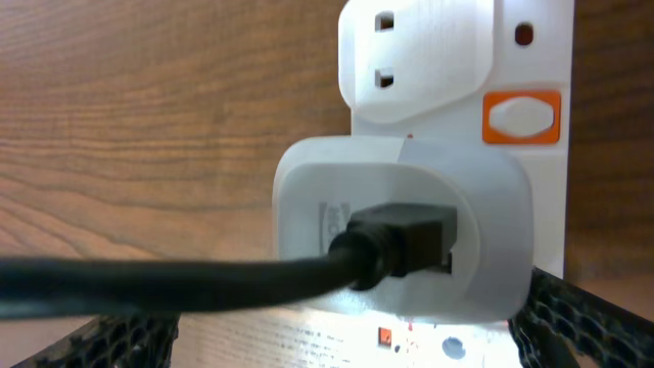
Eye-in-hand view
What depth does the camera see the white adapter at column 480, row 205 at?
Around 2.8 in.
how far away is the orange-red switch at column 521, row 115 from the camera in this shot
Maybe 3.8 in.
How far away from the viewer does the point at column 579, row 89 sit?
I'd estimate 4.2 in.
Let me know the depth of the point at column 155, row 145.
It's about 7.8 in away.
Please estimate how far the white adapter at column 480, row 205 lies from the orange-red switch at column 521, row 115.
Roughly 1.7 in.
